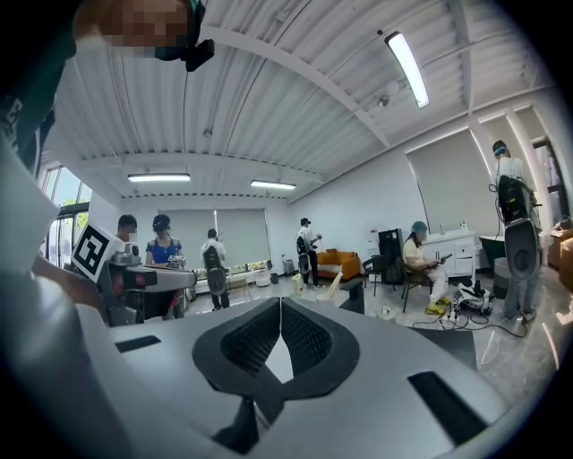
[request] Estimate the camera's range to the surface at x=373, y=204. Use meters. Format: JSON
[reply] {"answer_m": 2.65}
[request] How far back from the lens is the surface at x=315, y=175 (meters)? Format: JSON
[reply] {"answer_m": 3.35}
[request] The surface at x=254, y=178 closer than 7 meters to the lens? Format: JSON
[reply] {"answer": true}
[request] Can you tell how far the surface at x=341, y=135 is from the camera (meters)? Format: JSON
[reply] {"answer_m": 2.04}
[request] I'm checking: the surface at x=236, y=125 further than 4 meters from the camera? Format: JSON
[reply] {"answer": false}
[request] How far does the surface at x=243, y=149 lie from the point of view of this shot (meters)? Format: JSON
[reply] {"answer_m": 2.13}
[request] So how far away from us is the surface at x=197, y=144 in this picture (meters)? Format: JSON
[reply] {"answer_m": 1.78}
